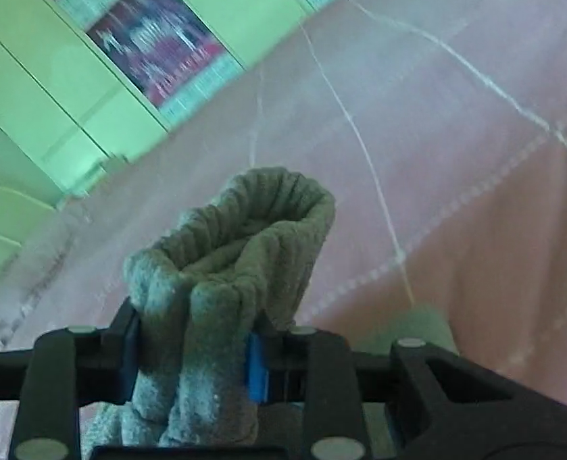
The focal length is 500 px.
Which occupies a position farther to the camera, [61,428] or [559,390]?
[559,390]

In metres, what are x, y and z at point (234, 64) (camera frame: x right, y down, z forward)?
(-0.181, -0.640, 1.879)

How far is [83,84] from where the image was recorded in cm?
185.6

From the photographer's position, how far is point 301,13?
5.918 feet

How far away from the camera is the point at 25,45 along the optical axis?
174.7cm

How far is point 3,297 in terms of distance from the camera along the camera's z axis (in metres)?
1.041

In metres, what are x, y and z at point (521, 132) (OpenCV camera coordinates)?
(0.182, -0.068, 0.347)

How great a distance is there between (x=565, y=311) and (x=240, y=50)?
181.5 cm

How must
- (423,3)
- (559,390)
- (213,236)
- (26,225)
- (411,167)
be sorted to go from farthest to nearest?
(26,225) > (423,3) > (411,167) > (559,390) > (213,236)

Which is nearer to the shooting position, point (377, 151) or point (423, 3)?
point (377, 151)

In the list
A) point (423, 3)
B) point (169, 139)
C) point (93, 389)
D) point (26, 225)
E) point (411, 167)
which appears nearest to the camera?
point (93, 389)

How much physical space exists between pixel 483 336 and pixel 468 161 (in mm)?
171

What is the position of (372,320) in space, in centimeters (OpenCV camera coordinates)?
(5.9, 5.9, 32.4)

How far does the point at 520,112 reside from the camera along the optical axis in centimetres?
36.5

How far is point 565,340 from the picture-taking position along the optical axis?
0.208 metres

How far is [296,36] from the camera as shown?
1.219 metres

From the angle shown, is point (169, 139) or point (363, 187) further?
point (169, 139)

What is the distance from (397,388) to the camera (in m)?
0.092

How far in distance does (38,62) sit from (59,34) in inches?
5.92

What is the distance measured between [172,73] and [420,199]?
5.527ft

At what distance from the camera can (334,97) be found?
696 mm

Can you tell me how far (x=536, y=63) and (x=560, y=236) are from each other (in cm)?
21.5

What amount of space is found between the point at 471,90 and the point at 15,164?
6.322ft
